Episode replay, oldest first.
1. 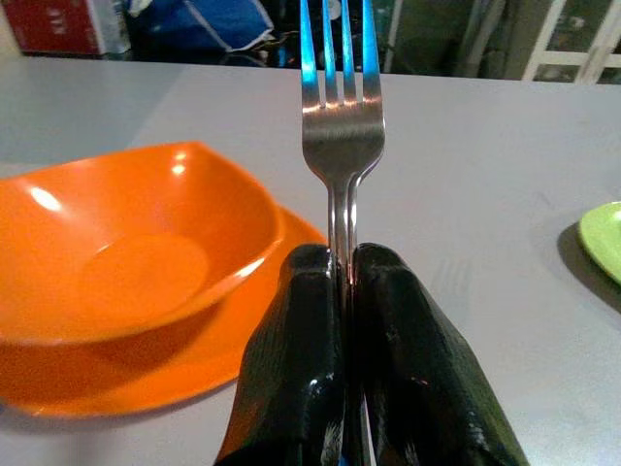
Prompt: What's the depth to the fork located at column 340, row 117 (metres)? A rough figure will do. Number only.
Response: 0.12

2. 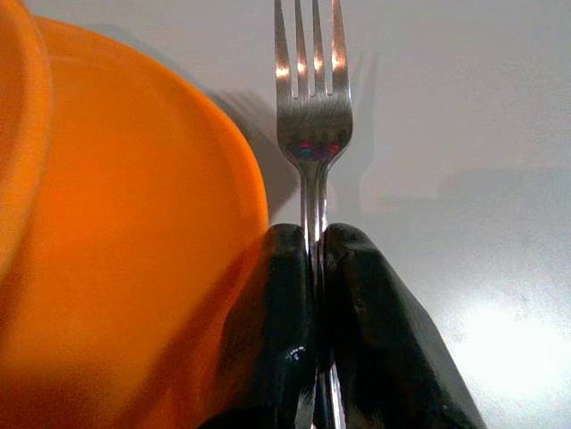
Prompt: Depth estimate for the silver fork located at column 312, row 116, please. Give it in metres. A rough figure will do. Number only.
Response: 0.12

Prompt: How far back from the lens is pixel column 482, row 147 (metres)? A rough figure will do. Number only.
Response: 0.13

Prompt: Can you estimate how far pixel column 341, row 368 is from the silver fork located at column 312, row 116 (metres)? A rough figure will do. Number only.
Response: 0.08

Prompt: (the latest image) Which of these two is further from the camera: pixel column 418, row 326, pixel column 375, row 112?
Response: pixel column 375, row 112

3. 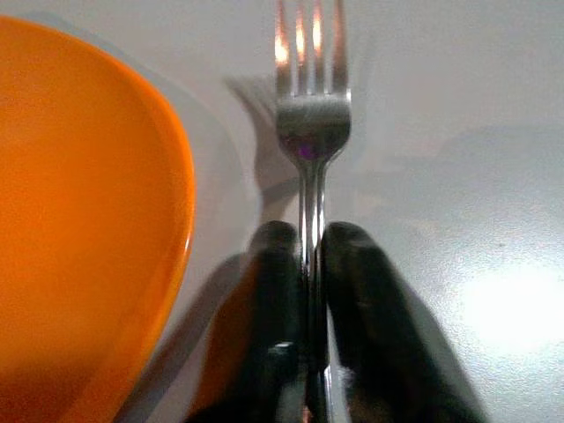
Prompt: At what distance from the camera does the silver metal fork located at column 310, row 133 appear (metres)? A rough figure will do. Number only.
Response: 0.12

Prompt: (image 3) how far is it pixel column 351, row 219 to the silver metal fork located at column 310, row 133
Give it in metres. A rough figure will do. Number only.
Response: 0.03

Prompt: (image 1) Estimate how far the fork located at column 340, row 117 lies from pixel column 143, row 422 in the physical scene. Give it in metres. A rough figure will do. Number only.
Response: 0.17

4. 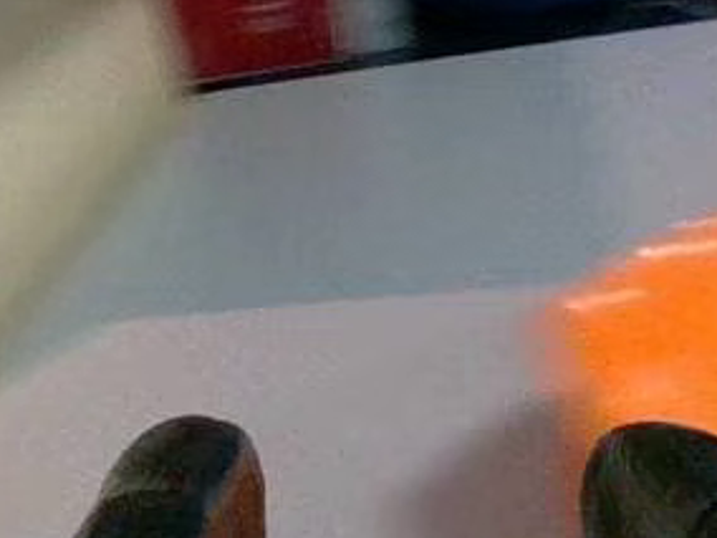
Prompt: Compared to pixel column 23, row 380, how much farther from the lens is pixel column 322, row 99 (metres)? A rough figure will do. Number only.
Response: 0.33

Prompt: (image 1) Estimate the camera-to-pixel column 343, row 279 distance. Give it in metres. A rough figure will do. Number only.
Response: 0.10

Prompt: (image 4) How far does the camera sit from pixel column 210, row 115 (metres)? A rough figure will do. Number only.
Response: 0.78

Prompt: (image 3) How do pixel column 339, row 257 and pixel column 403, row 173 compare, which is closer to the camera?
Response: pixel column 339, row 257

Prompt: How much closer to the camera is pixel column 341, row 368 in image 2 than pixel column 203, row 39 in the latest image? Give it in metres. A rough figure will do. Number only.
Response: 0.78

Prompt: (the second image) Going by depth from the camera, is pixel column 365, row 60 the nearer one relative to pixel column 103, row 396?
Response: No.

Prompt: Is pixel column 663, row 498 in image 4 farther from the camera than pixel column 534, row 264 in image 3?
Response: No.

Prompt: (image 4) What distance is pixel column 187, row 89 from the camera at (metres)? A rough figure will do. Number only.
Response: 0.88

